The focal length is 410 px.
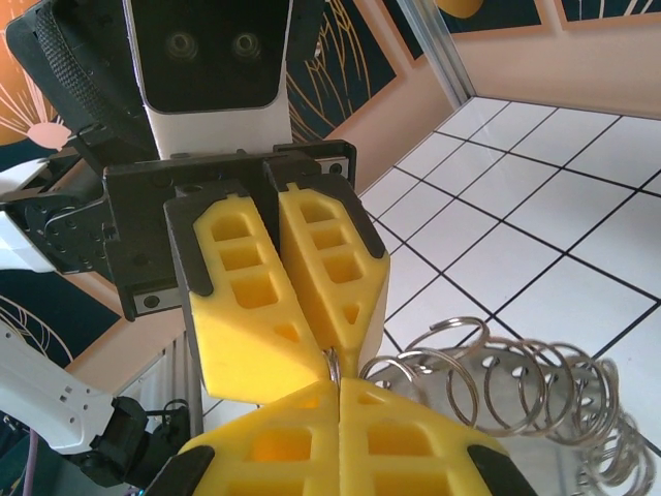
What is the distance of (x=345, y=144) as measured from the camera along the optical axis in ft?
0.572

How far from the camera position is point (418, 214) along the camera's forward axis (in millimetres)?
623

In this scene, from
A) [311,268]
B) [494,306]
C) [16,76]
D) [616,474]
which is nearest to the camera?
[311,268]

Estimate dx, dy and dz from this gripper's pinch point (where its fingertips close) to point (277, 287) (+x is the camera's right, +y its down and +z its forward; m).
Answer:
(-0.016, -0.025, 0.014)

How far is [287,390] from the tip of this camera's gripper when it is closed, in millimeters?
15

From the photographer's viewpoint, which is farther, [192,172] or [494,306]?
[494,306]

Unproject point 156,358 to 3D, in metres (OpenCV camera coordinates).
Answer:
(-0.354, 0.215, 0.826)

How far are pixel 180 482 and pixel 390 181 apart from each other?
716 millimetres

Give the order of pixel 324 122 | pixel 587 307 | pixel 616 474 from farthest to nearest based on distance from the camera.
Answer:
pixel 324 122 → pixel 587 307 → pixel 616 474

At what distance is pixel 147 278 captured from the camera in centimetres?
15.2

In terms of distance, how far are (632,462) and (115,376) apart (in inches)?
33.73

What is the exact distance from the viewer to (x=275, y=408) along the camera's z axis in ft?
0.250

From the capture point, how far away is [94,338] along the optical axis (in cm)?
78.1

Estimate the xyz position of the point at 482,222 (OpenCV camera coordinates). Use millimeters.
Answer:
(198, -38, 528)

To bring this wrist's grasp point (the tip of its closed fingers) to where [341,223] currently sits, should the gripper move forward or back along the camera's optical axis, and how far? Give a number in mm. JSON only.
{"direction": "forward", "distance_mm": 34}

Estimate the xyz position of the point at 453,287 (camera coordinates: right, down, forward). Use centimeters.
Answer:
(14.8, 4.2, 48.7)

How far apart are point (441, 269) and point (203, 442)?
0.481 m

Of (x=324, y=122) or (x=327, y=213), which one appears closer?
(x=327, y=213)

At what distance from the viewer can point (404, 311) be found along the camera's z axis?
509mm

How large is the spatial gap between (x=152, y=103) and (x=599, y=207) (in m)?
0.467

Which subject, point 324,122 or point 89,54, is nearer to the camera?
point 89,54

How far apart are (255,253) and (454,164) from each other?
0.600 meters

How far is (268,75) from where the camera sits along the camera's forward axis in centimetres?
12.8

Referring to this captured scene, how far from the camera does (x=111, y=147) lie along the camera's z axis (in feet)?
0.692

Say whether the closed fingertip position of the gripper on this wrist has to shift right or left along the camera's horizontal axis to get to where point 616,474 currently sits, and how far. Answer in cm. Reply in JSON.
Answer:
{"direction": "right", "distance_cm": 19.3}

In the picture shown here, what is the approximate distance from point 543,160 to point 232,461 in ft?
1.909

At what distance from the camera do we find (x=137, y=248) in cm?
14.3
